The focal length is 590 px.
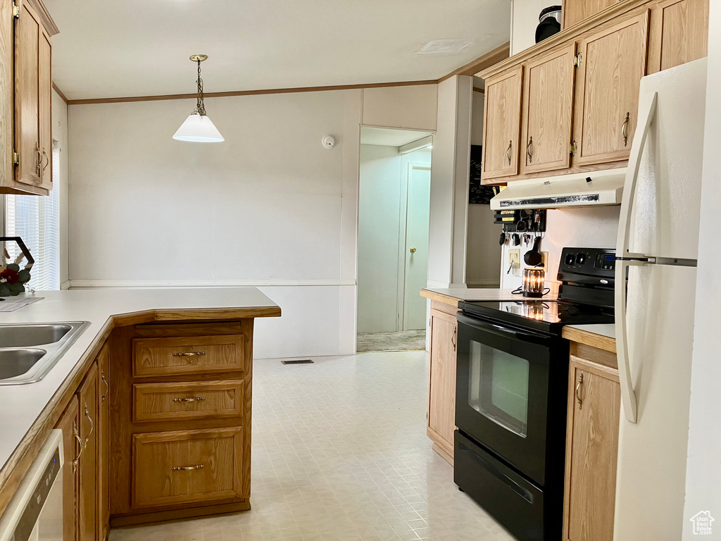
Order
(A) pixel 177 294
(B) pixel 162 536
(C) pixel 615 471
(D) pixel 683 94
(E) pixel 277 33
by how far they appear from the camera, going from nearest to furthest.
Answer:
(D) pixel 683 94, (C) pixel 615 471, (B) pixel 162 536, (A) pixel 177 294, (E) pixel 277 33

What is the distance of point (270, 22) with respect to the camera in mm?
3406

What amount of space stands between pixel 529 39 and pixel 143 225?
3475 mm

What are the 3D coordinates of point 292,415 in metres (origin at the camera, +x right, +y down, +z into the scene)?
(-0.44, 0.95, 3.86)

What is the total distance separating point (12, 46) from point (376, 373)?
373 cm

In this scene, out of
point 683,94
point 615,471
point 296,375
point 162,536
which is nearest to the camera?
point 683,94

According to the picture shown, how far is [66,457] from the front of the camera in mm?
1438

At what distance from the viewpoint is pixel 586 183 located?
8.44 feet

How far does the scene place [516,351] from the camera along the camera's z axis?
92.0 inches

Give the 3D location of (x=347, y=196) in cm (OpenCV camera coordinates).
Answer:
(-12, -70, 564)

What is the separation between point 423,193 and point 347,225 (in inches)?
74.4

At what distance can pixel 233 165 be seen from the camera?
5312mm

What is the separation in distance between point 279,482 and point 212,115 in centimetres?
349

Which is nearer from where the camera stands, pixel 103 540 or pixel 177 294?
pixel 103 540

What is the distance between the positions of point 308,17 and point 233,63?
1030mm

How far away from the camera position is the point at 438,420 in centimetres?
320

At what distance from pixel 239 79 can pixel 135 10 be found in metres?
1.81

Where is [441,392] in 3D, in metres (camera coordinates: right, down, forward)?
(0.43, 0.65, 3.16)

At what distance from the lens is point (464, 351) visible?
2770mm

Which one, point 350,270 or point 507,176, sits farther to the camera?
point 350,270

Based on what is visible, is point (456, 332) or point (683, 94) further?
point (456, 332)

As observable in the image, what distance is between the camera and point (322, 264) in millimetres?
5617

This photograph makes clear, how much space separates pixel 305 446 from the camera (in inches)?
131
